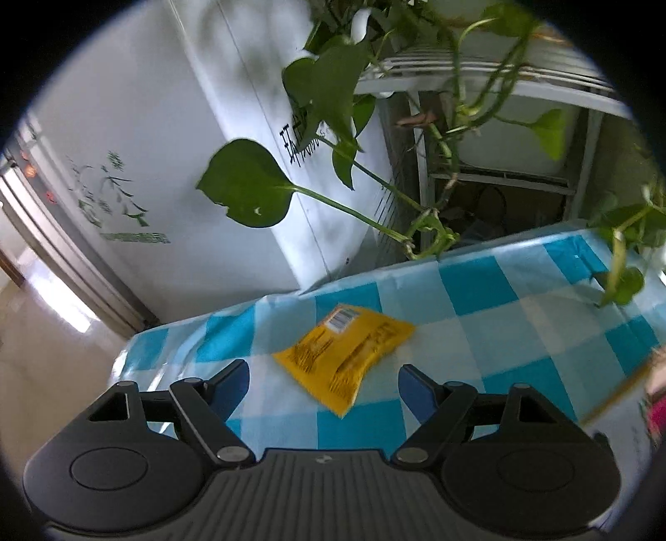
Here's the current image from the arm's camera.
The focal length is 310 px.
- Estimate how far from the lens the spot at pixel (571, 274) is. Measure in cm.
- 20.7 cm
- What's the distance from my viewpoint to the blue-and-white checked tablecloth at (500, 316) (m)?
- 0.205 m
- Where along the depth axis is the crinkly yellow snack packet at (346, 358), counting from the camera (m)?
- 0.198 m
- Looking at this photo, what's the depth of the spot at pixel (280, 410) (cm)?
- 20.1 cm
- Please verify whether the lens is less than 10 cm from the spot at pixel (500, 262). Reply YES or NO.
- NO
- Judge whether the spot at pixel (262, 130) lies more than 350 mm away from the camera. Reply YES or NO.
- NO
